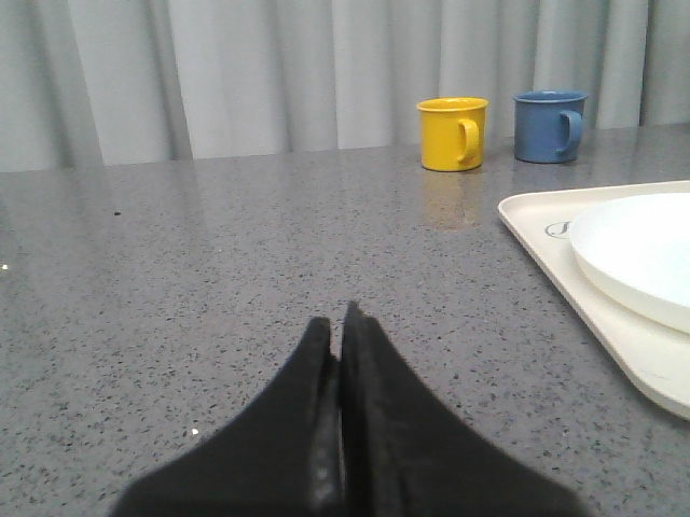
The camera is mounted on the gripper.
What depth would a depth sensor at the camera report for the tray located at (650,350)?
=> 0.254 m
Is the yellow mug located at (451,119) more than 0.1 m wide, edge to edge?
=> nope
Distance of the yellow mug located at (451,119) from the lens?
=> 0.540 m
